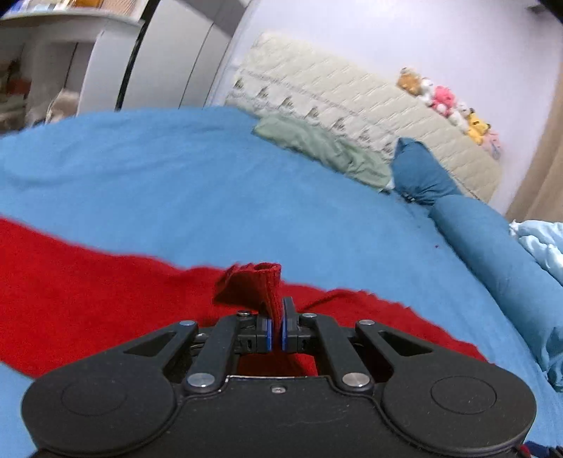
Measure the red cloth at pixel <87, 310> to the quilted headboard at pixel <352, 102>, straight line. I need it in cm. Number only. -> 153.6
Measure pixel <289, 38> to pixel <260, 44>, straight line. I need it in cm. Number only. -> 17.6
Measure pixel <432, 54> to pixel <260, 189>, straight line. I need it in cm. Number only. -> 174.9
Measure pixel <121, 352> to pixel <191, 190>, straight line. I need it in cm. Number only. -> 31.0
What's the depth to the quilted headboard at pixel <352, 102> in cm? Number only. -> 128.9
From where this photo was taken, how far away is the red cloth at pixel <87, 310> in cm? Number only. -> 14.0
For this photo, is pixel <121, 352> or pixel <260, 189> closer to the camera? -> pixel <121, 352>
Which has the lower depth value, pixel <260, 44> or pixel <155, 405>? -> pixel <155, 405>
